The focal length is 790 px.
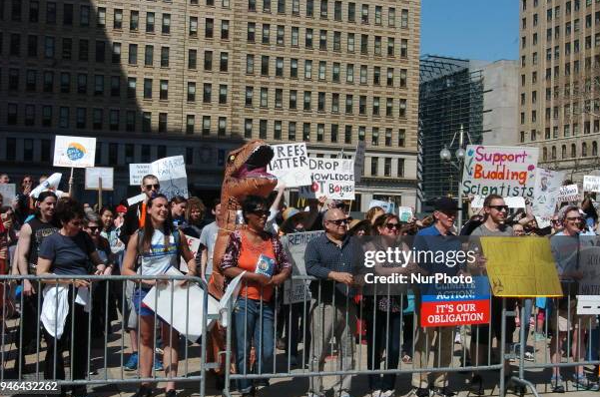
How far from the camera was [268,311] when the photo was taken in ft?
23.8

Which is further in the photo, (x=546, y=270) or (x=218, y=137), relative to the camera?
(x=218, y=137)

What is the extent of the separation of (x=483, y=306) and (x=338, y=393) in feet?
5.50

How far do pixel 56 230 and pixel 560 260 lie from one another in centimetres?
519

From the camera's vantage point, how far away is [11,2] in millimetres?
72780

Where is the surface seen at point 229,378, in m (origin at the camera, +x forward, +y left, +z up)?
(7.07, 0.63, -1.61)

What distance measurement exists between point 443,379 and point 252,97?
239 ft

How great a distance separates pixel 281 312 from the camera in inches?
364

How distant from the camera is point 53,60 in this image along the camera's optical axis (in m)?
74.2

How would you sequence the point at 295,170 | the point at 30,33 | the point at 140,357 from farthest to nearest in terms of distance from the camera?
1. the point at 30,33
2. the point at 295,170
3. the point at 140,357

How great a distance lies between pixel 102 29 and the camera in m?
75.4

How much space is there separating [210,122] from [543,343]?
6873 cm

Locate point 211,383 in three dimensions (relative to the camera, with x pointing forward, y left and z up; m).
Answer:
(8.30, 0.93, -1.94)

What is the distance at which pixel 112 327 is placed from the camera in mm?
12430

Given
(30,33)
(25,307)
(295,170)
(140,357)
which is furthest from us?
(30,33)

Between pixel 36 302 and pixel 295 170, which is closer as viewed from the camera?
pixel 36 302

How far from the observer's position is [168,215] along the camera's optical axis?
7555 mm

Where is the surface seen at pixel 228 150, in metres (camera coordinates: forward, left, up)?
(78.91, 7.16, 4.82)

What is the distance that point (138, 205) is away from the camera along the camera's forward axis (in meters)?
9.70

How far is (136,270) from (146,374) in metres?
0.98

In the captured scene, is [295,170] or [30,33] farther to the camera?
[30,33]

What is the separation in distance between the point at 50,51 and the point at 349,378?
7246cm

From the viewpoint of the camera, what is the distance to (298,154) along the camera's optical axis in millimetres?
13109
